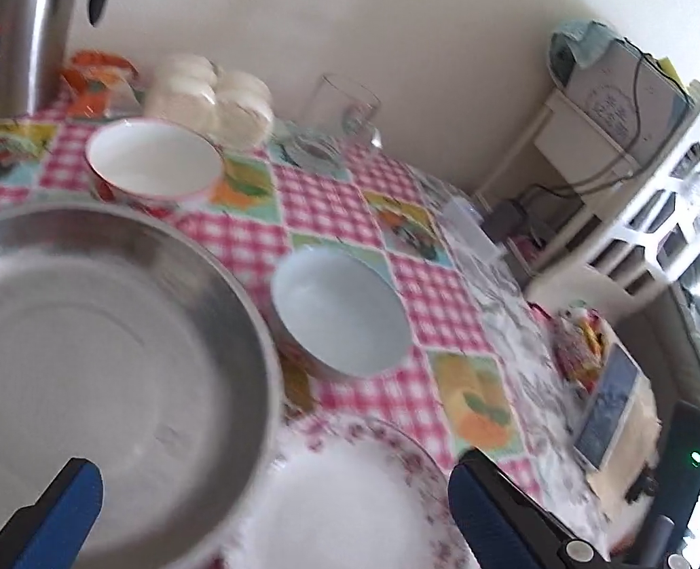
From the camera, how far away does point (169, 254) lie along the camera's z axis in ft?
0.811

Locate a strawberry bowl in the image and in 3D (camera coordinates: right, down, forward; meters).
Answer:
(153, 159), at (-0.169, -0.118, 0.331)

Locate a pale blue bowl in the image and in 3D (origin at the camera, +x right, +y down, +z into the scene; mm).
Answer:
[339, 310], at (-9, 21, 332)

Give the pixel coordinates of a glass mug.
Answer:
(341, 107)

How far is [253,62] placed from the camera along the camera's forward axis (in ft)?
1.751

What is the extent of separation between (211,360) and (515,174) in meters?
0.734

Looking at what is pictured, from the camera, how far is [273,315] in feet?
0.872

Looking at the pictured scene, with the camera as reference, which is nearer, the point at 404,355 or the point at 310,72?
the point at 404,355

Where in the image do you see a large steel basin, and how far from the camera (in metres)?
(64, 394), 0.178 metres

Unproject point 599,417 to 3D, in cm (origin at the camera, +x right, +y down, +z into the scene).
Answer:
(33.2, 15.3, 45.1)

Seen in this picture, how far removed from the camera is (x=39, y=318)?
0.636ft

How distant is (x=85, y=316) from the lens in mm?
213

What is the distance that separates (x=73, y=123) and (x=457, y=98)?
1.923ft

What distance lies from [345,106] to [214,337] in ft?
1.089

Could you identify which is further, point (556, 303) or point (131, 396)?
point (556, 303)

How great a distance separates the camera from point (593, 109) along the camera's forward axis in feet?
1.890

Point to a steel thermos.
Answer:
(23, 7)

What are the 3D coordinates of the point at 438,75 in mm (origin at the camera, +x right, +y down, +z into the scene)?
(159, -348, 621)

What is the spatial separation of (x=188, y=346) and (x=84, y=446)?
91 millimetres

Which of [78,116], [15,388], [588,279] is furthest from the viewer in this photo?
[588,279]

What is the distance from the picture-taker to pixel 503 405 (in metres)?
0.416

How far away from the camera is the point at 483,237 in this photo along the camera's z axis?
0.606 meters

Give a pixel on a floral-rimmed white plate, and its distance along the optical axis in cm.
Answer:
(341, 555), 22.4 cm
